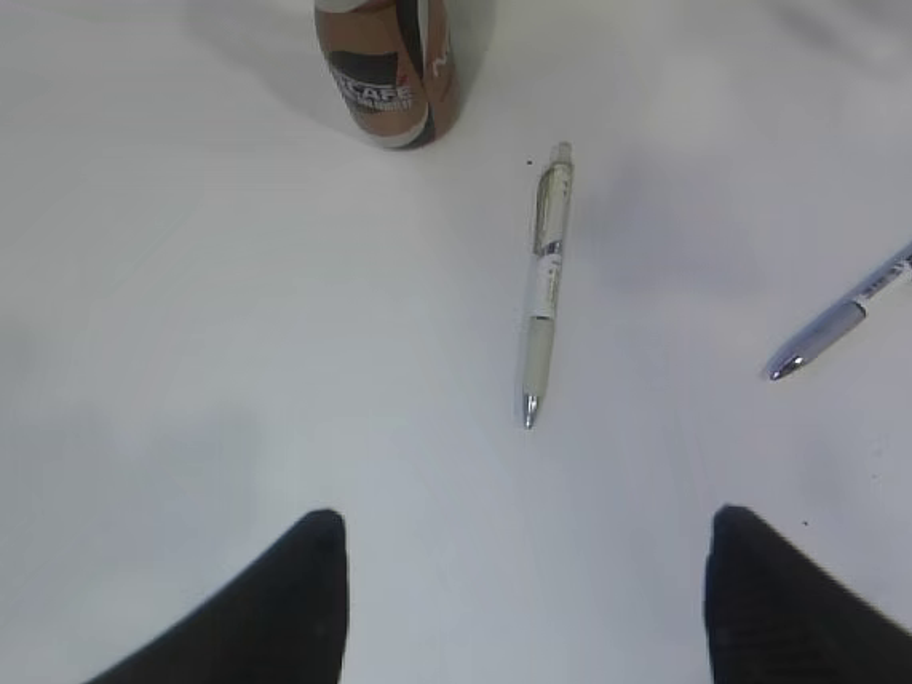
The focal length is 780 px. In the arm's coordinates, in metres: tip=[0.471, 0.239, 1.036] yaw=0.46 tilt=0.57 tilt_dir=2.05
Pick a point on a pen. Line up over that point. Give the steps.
Pen: at (555, 184)
Spot straight below the gripper: (526, 531)
Gap right in the picture ~ 0.014 m
Gap up in the picture ~ 0.170 m
Picture right, in the arm's axes = (cos(yaw), sin(yaw)) = (cos(0.46), sin(0.46)) = (0.896, 0.444)
Picture up, in the arm's axes = (-sin(yaw), cos(yaw)) = (-0.444, 0.896)
Move = gap right * picture right + gap up * picture up = 0.014 * (0.896, 0.444) + 0.170 * (-0.444, 0.896) = (-0.063, 0.159) m
New position = tip + move = (0.471, 0.239) + (-0.063, 0.159) = (0.408, 0.398) m
Distance to move = sqrt((-0.063)**2 + 0.159**2) = 0.171 m
Lined up before the move (within 0.02 m)? 0.171 >= 0.02, so no
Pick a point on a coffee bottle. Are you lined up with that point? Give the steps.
Coffee bottle: at (385, 47)
Spot straight below the gripper: (526, 531)
Gap right in the picture ~ -0.058 m
Gap up in the picture ~ 0.195 m
Picture right, in the arm's axes = (cos(yaw), sin(yaw)) = (cos(0.46), sin(0.46)) = (0.896, 0.444)
Picture up, in the arm's axes = (-sin(yaw), cos(yaw)) = (-0.444, 0.896)
Move = gap right * picture right + gap up * picture up = -0.058 * (0.896, 0.444) + 0.195 * (-0.444, 0.896) = (-0.139, 0.149) m
New position = tip + move = (0.471, 0.239) + (-0.139, 0.149) = (0.332, 0.388) m
Distance to move = sqrt((-0.139)**2 + 0.149**2) = 0.204 m
Lined up (within 0.02 m)? 0.204 >= 0.02, so no
